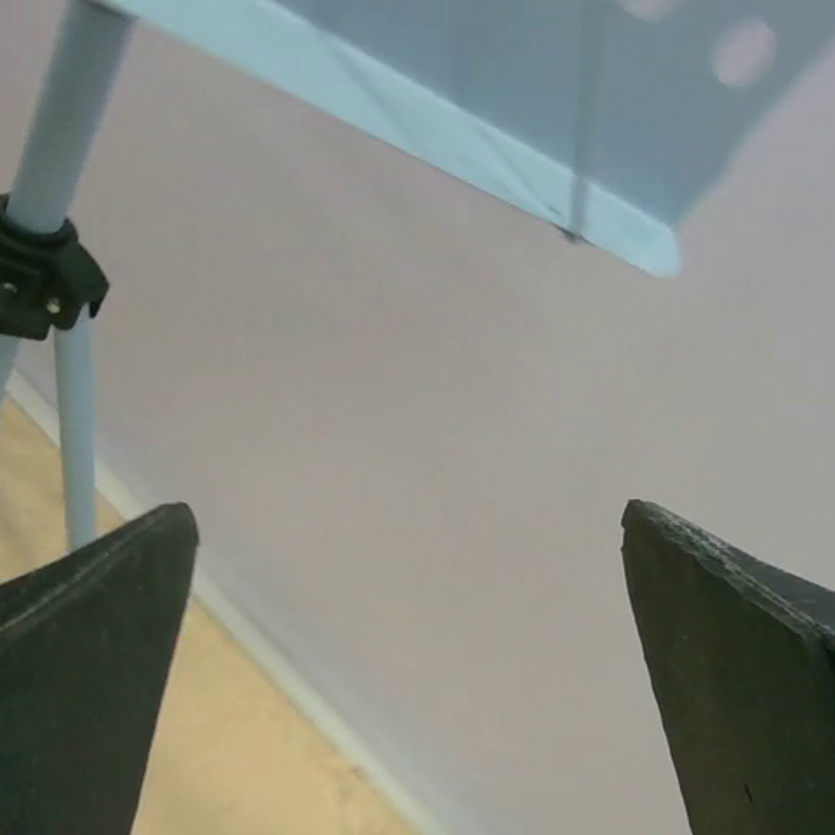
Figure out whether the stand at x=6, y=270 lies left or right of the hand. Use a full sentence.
With respect to the fingers, the stand at x=6, y=270 is located on the left.
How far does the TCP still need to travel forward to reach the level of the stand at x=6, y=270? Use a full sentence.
The forward distance from the fingertips along the approach axis to the stand at x=6, y=270 is 14.0 cm.
